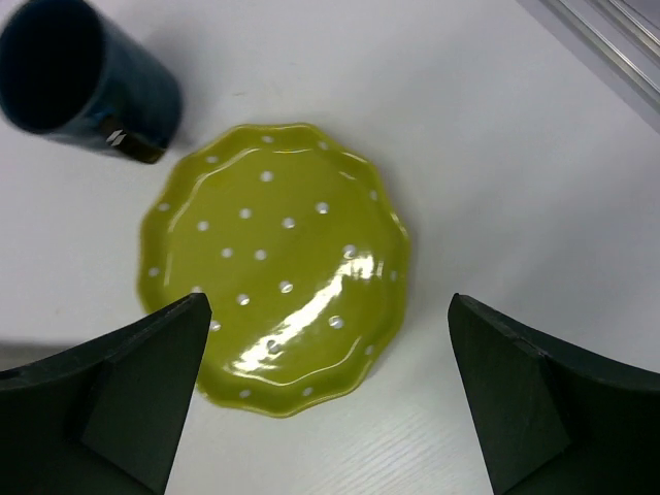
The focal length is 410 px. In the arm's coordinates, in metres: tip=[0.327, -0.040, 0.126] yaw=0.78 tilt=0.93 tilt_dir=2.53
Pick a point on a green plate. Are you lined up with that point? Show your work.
Green plate: at (273, 221)
Where the gripper would land if lowered vertically: (372, 287)
Error right in the picture ≈ -0.069 m
Error up in the picture ≈ 0.046 m
Picture right, in the arm's axes = (cos(yaw), sin(yaw)) = (cos(0.78), sin(0.78)) = (0.711, 0.703)
Picture up, in the arm's axes = (-sin(yaw), cos(yaw)) = (-0.703, 0.711)
Move = error right × picture right + error up × picture up = -0.069 × (0.711, 0.703) + 0.046 × (-0.703, 0.711) = (-0.081, -0.016) m
Goal = tip + move = (0.327, -0.040) + (-0.081, -0.016) = (0.246, -0.056) m
Distance to move = √((-0.081)² + (-0.016)²) = 0.083 m
Lined up (within 0.02 m)? 0.083 ≥ 0.02, so no
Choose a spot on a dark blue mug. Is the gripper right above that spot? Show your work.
Dark blue mug: at (80, 85)
Where the gripper would land if lowered vertically: (372, 287)
Error right in the picture ≈ -0.212 m
Error up in the picture ≈ 0.149 m
Picture right, in the arm's axes = (cos(yaw), sin(yaw)) = (cos(0.78), sin(0.78)) = (0.711, 0.703)
Picture up, in the arm's axes = (-sin(yaw), cos(yaw)) = (-0.703, 0.711)
Move = error right × picture right + error up × picture up = -0.212 × (0.711, 0.703) + 0.149 × (-0.703, 0.711) = (-0.255, -0.043) m
Goal = tip + move = (0.327, -0.040) + (-0.255, -0.043) = (0.072, -0.083) m
Distance to move = √((-0.255)² + (-0.043)²) = 0.259 m
Lined up (within 0.02 m)? 0.259 ≥ 0.02, so no
